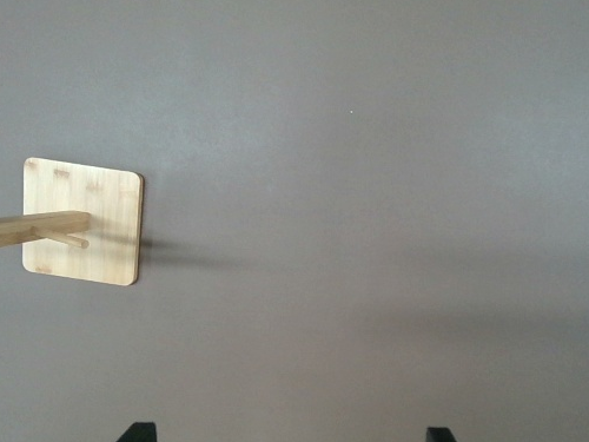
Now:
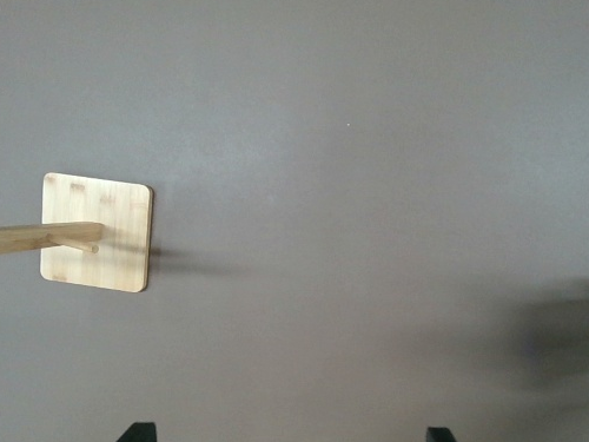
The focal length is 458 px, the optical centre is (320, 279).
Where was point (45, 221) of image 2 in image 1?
[27, 210]
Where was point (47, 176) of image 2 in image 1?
[28, 161]
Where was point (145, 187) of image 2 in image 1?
[135, 175]
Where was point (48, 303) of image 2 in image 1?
[32, 296]
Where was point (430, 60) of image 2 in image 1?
[438, 45]
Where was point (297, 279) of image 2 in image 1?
[295, 273]
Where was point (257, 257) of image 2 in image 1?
[254, 250]
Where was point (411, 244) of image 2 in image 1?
[414, 238]
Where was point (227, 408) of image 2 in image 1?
[223, 404]
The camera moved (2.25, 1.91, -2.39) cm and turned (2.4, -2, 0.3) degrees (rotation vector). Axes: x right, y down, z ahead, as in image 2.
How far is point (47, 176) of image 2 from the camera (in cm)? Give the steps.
Same point in image 1: (28, 161)
Lens distortion: small
Without the rotation = (28, 161) rotated by (-2.4, 2, -0.3) degrees = (52, 185)
Disparity in y = 185 - 176 = 9 px, too small to triangulate
Depth by eye ~ 66.5 cm
